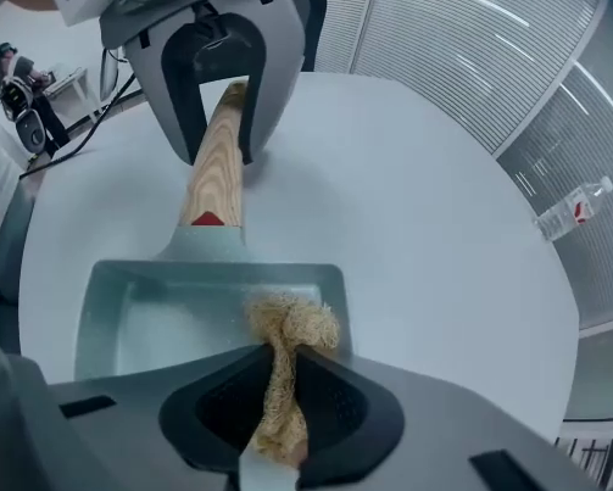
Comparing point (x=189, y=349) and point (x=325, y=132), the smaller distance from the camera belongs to point (x=189, y=349).
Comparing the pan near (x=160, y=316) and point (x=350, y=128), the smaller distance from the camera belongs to the pan near (x=160, y=316).
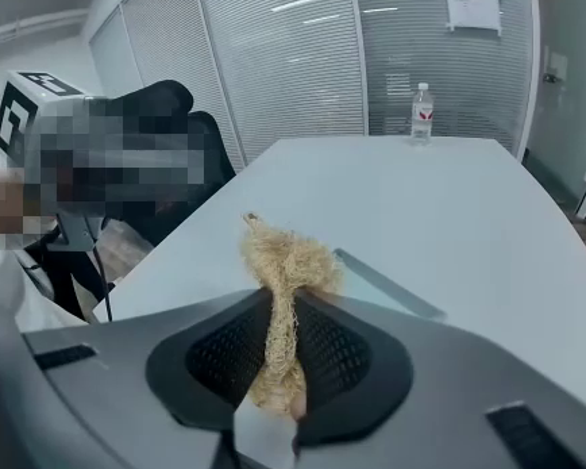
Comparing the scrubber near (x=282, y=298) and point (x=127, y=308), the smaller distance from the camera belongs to the scrubber near (x=282, y=298).
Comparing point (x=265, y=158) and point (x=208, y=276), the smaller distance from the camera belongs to point (x=208, y=276).
